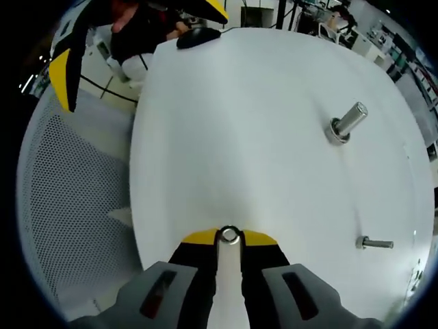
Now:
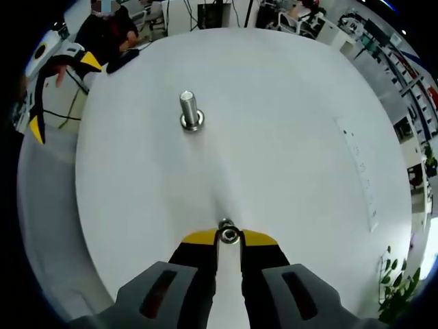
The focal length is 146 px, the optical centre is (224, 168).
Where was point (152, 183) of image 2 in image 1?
[302, 203]
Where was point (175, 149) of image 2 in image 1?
[323, 160]
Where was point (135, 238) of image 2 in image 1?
hidden
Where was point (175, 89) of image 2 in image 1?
[298, 86]
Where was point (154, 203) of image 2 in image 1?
[303, 231]
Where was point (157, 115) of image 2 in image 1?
[289, 111]
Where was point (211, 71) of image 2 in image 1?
[322, 77]
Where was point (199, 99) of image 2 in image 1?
[327, 105]
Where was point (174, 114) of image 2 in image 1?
[310, 115]
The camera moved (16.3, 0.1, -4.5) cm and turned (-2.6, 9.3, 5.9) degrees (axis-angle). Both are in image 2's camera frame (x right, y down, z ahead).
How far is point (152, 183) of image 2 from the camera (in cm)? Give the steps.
Match in image 1: (302, 203)
Lens distortion: too large to triangulate
Estimated depth ~ 18.9 cm
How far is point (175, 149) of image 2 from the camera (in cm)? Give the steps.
Match in image 1: (323, 160)
Lens distortion: too large to triangulate
Estimated depth ~ 20.4 cm
